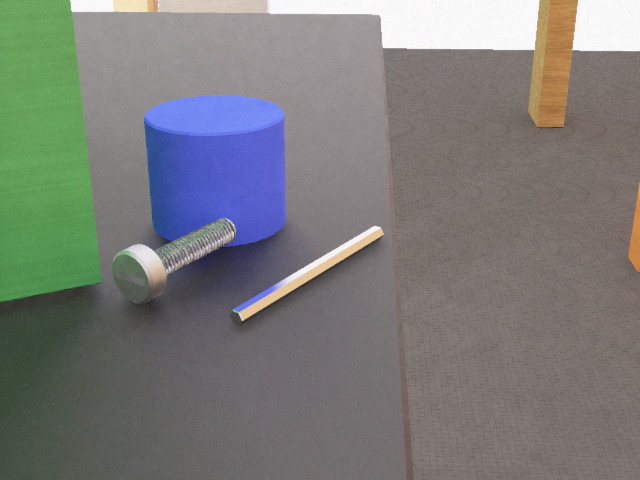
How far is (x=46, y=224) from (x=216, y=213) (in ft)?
0.22

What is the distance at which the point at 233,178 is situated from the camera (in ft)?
1.07

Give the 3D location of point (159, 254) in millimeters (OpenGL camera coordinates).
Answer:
(-54, -5, -300)

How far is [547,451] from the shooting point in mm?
1546

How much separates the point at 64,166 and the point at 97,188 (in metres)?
0.11

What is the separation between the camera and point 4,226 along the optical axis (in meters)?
0.28

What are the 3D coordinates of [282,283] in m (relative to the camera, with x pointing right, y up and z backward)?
(-0.013, -0.015, -0.300)

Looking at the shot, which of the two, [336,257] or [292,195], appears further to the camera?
[292,195]

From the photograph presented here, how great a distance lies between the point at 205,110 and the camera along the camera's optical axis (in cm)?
34.7

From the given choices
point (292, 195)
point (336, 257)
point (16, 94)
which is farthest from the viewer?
point (292, 195)

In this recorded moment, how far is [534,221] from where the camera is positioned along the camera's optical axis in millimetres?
2488

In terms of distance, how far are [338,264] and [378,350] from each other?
0.06 metres

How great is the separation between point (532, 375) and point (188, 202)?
5.045 feet

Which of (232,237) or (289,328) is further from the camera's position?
(232,237)

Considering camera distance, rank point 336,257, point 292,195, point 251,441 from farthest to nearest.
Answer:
point 292,195 → point 336,257 → point 251,441

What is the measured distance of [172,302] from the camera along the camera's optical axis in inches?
11.75

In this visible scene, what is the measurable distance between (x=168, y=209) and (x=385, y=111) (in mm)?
211

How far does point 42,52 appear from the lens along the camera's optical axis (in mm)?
269

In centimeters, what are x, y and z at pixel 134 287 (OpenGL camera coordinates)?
(-6.1, -1.6, -29.4)

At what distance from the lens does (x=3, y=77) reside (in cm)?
26.7

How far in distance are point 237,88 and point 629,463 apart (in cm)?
121.7

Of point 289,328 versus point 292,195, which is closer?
point 289,328

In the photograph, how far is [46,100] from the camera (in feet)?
0.90
